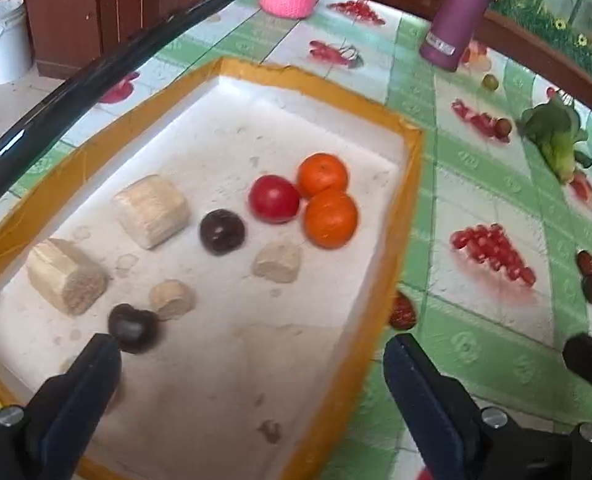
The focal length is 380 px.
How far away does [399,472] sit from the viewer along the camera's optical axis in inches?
6.78

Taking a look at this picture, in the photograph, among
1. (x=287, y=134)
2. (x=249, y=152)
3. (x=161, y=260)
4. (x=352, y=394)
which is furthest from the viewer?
(x=287, y=134)

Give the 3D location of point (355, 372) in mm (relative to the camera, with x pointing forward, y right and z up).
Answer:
(152, 26, -56)

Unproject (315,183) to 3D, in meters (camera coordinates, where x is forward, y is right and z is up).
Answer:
(0.242, 0.013, 0.036)

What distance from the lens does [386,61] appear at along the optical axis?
0.44 meters

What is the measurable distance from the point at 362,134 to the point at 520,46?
1168mm

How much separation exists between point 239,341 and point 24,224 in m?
0.14

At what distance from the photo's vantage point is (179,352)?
18.2cm

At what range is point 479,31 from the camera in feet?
3.37

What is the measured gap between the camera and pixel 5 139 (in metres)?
0.23

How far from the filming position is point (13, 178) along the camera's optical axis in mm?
211

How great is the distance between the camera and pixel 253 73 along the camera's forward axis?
0.977ft

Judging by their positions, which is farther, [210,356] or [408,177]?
[408,177]

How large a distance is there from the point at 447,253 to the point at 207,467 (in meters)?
0.22

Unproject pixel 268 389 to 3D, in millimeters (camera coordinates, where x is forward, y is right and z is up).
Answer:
(182, -13, -76)

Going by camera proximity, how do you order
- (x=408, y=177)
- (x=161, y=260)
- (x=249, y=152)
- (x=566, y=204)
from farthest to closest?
1. (x=566, y=204)
2. (x=249, y=152)
3. (x=408, y=177)
4. (x=161, y=260)

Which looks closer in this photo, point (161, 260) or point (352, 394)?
point (352, 394)

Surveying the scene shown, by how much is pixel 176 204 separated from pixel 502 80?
571 mm

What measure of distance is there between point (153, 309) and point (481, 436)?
16.0 centimetres

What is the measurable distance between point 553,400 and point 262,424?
22.1 centimetres

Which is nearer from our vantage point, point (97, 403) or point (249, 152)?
point (97, 403)

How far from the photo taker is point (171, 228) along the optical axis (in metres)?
0.21

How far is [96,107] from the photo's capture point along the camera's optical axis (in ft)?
0.89
